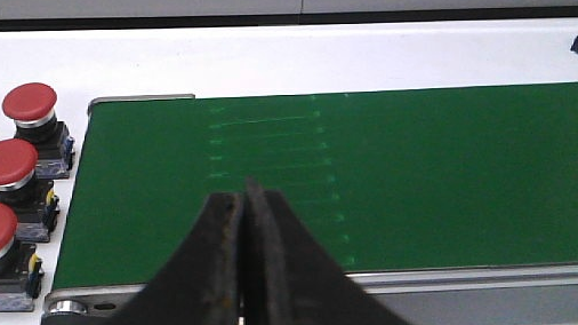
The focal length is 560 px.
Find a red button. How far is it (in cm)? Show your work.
Position in the image: (30, 101)
Opposite edges: (2, 101), (55, 101)
Apparent size = 55 − 2 = 53 px
Physical size ≈ 3.8 cm
Depth = focal length × physical size / apparent size = 560 × 3.8 / 53 = 40.2 cm
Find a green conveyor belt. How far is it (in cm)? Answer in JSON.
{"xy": [476, 175], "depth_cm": 36.0}
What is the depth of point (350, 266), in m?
0.316
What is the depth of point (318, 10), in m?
0.601
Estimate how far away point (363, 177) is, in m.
0.360
